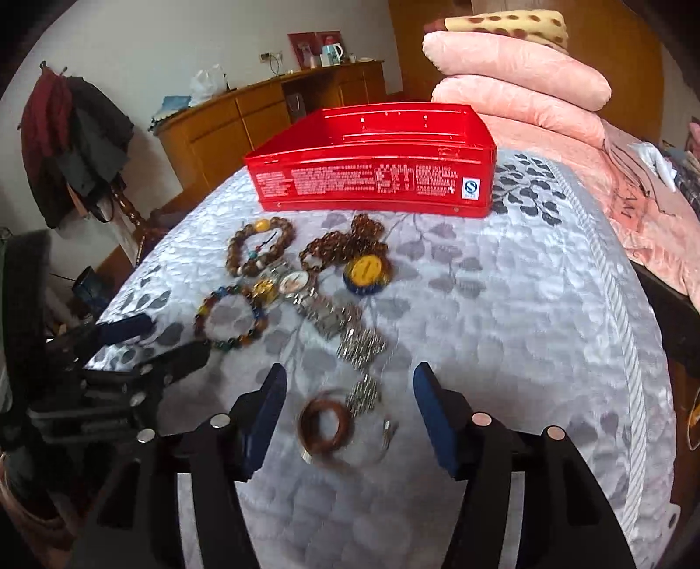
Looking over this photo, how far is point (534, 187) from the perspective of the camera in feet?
0.797

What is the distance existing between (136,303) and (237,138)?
1.553 meters

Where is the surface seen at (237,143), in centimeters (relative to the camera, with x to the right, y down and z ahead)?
(-69.1, -94.9, 135.1)

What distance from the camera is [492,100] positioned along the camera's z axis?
59.5 centimetres

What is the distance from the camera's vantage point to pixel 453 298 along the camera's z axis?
16.6 centimetres

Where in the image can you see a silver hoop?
(387,433)

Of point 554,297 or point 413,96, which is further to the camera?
point 413,96

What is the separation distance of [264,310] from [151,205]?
1917 mm

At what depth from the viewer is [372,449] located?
11.7 cm

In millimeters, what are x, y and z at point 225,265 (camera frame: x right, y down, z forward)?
(-111, -30, 223)

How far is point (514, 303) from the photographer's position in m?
0.154

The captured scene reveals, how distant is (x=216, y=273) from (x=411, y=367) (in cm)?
19.0

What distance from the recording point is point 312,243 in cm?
20.9

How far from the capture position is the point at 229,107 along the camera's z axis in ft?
3.877

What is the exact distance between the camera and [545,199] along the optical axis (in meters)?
0.225

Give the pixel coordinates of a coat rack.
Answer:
[74, 140]

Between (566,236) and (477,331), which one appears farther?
(566,236)

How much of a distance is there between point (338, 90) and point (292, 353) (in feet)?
7.841

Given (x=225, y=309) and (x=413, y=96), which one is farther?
(x=413, y=96)
